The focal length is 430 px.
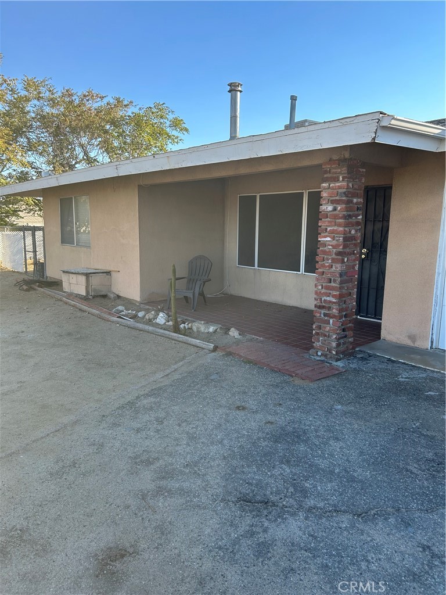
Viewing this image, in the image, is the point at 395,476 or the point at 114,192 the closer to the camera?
the point at 395,476

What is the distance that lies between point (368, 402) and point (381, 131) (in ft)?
7.78

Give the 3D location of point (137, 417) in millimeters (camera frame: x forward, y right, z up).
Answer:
(3764, -746, -1044)

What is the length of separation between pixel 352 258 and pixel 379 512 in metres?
2.91

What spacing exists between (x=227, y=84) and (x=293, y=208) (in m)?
2.71

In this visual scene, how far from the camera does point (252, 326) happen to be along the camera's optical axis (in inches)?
257

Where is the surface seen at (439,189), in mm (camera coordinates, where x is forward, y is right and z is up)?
(4734, 2369, 1186)

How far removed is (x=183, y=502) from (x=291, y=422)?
1283 mm

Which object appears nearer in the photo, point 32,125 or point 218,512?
point 218,512

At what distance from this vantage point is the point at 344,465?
295 cm

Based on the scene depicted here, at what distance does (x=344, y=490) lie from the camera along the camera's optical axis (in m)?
2.68

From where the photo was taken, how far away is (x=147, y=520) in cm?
245

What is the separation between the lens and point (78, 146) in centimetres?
1959

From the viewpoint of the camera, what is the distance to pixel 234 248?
8.97 metres

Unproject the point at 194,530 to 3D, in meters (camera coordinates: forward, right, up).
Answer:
(2.37, -0.15, -1.28)

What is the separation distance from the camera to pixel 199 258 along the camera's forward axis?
8148 millimetres

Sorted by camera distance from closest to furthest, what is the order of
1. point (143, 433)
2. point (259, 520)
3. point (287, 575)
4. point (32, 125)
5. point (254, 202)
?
point (287, 575), point (259, 520), point (143, 433), point (254, 202), point (32, 125)

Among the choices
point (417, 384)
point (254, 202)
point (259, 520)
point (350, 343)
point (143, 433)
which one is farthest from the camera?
point (254, 202)

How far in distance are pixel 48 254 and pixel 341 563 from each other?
11694 millimetres

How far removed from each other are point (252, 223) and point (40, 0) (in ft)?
22.0

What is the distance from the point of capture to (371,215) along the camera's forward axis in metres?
6.55

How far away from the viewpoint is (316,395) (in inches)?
161

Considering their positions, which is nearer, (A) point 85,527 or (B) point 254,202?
(A) point 85,527
